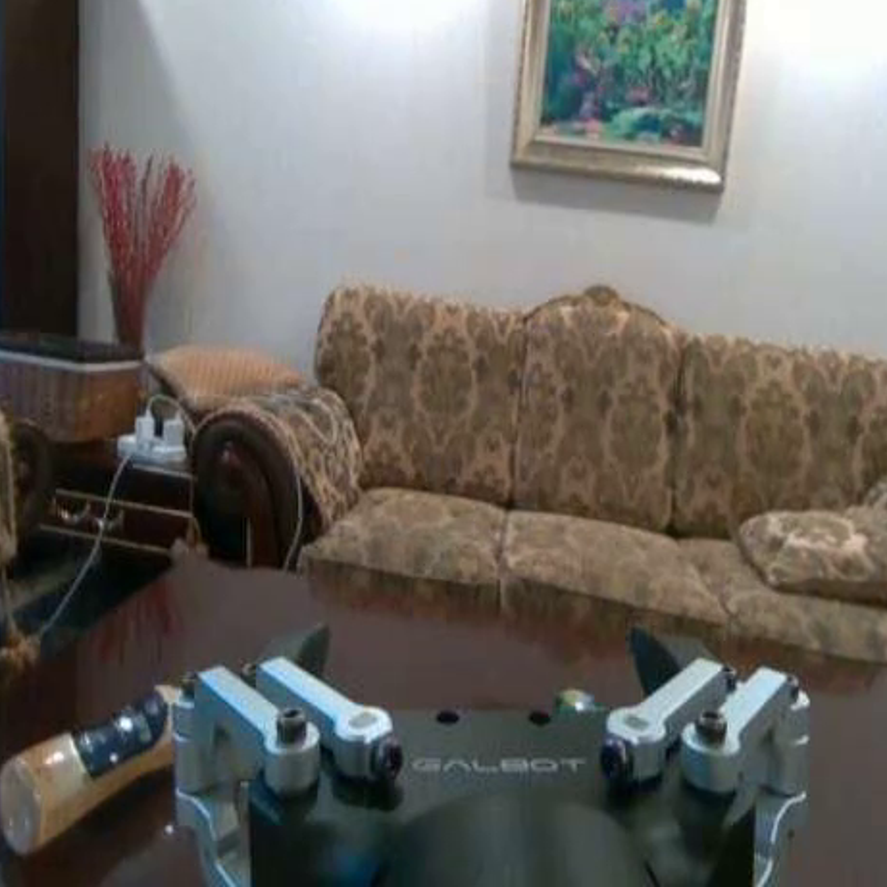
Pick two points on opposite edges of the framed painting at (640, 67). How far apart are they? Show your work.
Actual size ~ 78.7 cm
Endpoints: (522, 56), (736, 77)
Size in pixels = sqrt((736 - 522)**2 + (77 - 56)**2) = 215 px
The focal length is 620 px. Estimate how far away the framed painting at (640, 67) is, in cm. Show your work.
Depth = focal length * actual size / size in pixels = 620 * 78.7 / 215 = 226.9 cm
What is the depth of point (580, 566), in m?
1.607
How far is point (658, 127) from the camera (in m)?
2.344
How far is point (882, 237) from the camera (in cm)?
228.4
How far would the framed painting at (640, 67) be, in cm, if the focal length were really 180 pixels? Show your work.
Depth = focal length * actual size / size in pixels = 180 * 78.7 / 215 = 65.9 cm
